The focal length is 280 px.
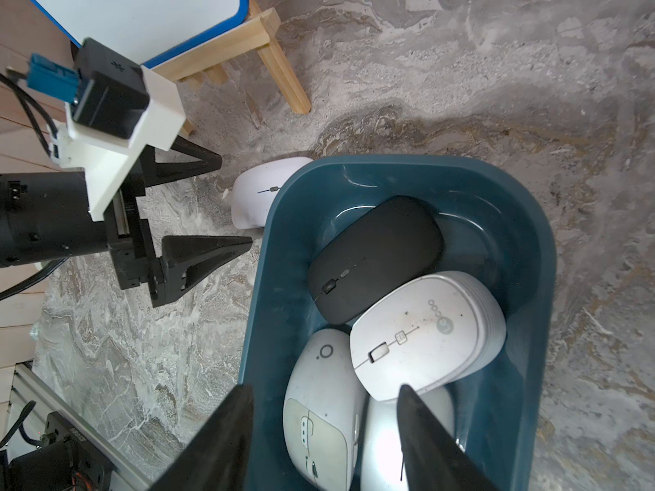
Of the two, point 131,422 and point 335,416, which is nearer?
point 335,416

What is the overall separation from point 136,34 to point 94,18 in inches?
1.34

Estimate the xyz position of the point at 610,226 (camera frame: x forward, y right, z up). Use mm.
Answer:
(163, 166, 10)

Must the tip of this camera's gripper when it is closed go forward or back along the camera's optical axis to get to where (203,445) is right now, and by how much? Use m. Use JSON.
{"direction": "back", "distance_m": 0.029}

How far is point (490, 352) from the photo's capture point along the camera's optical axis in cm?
16.2

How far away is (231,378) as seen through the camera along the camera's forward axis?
29.2cm

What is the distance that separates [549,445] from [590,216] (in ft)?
0.43

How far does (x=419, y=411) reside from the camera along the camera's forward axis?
7.7 centimetres

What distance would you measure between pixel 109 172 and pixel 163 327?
25.2 centimetres

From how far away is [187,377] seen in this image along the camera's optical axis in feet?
1.06

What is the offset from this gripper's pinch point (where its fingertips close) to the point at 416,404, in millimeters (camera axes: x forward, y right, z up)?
(-15, 26, 7)

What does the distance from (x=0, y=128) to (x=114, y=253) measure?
2.013ft

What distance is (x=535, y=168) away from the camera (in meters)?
0.18

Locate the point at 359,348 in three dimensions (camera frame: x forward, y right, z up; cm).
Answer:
(19.5, 2.2, -6.8)

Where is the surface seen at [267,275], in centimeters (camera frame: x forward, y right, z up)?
(20.4, -4.5, -2.1)

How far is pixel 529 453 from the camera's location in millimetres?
123

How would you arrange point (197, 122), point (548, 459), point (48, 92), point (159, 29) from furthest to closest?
point (197, 122)
point (159, 29)
point (548, 459)
point (48, 92)

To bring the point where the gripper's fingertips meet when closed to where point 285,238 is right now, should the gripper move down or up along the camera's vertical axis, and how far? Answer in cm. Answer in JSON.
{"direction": "up", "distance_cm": 5.4}

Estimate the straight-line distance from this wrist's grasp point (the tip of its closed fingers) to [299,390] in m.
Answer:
0.13

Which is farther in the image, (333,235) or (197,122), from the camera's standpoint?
(197,122)

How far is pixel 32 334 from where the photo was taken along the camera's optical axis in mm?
582

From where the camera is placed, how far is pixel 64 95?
5.13 inches

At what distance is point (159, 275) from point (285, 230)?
0.10 meters

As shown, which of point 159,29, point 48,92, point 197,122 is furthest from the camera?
point 197,122

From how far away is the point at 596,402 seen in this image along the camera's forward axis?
16.0 centimetres

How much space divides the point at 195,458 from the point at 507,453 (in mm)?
146

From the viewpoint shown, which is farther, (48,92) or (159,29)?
(159,29)
